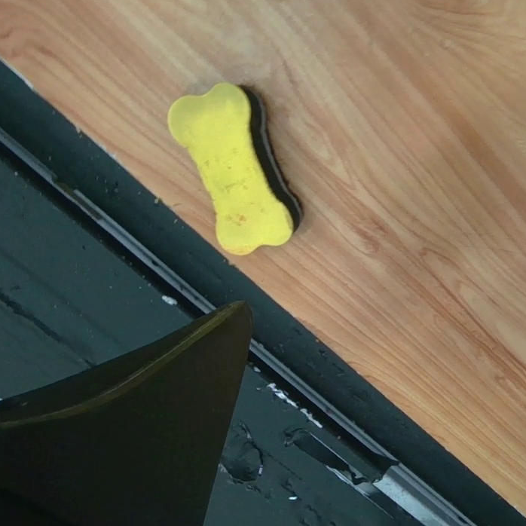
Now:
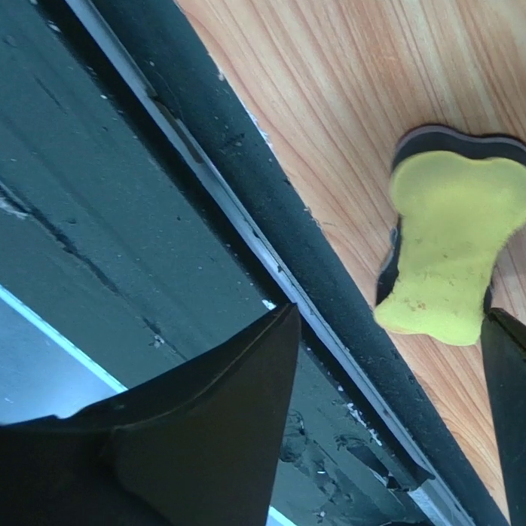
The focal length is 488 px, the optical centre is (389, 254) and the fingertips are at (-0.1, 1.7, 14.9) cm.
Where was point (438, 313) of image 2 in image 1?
[255, 219]
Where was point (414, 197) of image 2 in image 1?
[186, 133]
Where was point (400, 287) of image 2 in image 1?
[214, 204]
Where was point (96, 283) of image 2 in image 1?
[42, 337]
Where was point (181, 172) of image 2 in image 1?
[79, 214]
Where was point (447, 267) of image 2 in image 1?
[235, 175]
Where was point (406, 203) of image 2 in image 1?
[184, 138]
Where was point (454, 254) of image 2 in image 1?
[232, 162]
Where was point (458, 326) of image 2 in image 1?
[274, 222]
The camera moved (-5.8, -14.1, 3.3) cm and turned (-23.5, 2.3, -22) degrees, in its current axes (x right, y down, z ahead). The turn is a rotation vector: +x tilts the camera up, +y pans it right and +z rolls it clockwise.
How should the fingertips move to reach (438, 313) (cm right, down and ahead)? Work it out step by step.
Match in image 1: (255, 219)
Lens distortion: small
Without the rotation = (255, 219) rotated by (23.5, -2.3, 22) degrees = (281, -61)
Parallax in y = -61 - 313 = -374 px
Pixels from centre = -61 - 254 = -315 px
Depth = (focal length · move down - pixels from centre · move ahead) / parallax = (488 · (-14.1) - (-315) · 3.3) / (-374) = (-6880.8 - (-1039.5)) / (-374) = -5841.3 / (-374) = 15.6 cm
Right of the camera = (x - centre x) · depth / focal length = (438 - 389) · 15.6 / 488 = 1.6 cm
Down from the camera = (y - centre y) · depth / focal length = (313 - 254) · 15.6 / 488 = 1.9 cm
Offset = (right, down, depth) - fingertips = (1.6, 1.9, 15.6) - (-0.1, 1.7, 14.9) = (1.7, 0.2, 0.7) cm
Would closing now pinch that exact spot? yes
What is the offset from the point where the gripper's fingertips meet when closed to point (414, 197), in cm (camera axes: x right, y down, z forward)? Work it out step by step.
Match in image 1: (186, 133)
Lens distortion: small
Without the rotation = (186, 133) rotated by (23.5, -2.3, 22) degrees = (228, -221)
Parallax in y = -221 - 197 = -418 px
Pixels from centre = -221 - 254 = -475 px
Depth = (focal length · move down - pixels from centre · move ahead) / parallax = (488 · (-14.1) - (-475) · 3.3) / (-418) = (-6880.8 - (-1567.5)) / (-418) = -5313.3 / (-418) = 12.7 cm
Right of the camera = (x - centre x) · depth / focal length = (414 - 389) · 12.7 / 488 = 0.7 cm
Down from the camera = (y - centre y) · depth / focal length = (197 - 254) · 12.7 / 488 = -1.5 cm
Offset = (right, down, depth) - fingertips = (0.7, -1.5, 12.7) - (-0.1, 1.7, 14.9) = (0.8, -3.2, -2.2) cm
Would closing now pinch that exact spot? no
